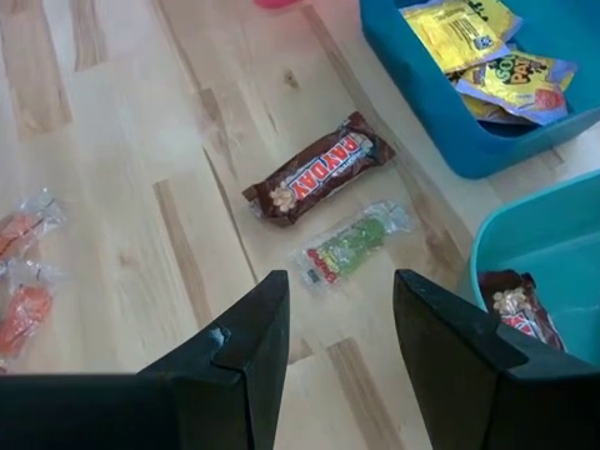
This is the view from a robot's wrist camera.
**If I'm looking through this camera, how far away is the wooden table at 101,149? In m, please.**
~0.314 metres

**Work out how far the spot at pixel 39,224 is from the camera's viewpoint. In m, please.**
~0.293 metres

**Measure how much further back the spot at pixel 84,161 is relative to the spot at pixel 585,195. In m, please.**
~0.103 metres

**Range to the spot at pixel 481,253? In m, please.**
~0.220 metres

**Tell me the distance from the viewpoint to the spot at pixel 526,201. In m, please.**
~0.191 metres

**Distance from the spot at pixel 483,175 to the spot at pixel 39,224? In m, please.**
~0.312 metres

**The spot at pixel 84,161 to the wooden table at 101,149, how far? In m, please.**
~0.016 metres

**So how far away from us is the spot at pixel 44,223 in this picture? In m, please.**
~0.293 metres

